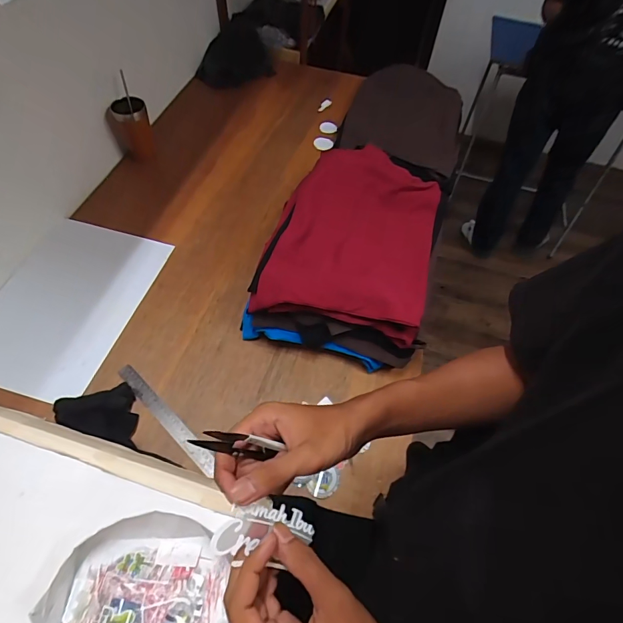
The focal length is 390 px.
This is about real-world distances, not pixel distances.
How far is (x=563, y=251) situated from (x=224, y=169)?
6.682ft

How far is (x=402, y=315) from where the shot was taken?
707 mm

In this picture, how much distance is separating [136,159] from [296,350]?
0.735m

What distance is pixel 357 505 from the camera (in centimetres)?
66.6

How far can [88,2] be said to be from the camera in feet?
4.041

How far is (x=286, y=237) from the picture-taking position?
0.838m

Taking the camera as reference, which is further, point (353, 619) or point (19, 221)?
point (19, 221)

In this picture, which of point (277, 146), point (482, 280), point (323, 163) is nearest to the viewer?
point (323, 163)

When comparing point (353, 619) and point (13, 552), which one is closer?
point (353, 619)

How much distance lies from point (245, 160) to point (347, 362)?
0.686m

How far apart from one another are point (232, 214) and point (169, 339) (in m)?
0.441

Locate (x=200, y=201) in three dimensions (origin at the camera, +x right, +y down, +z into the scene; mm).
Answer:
(-300, -298, 1063)

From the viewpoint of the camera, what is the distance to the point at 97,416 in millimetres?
685

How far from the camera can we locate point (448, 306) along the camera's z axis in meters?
1.869

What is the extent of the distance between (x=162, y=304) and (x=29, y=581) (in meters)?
0.518

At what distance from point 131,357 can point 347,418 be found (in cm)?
58.3

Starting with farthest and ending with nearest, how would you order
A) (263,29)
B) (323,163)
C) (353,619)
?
1. (263,29)
2. (323,163)
3. (353,619)

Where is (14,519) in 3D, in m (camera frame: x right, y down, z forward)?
(-0.364, 0.254, 0.479)

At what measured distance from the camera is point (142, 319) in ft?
2.678

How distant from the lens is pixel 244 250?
94.2 cm

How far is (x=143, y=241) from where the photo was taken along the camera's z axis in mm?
947

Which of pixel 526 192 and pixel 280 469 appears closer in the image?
pixel 280 469

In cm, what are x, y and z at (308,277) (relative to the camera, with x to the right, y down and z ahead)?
(-0.6, -6.3, 73.6)
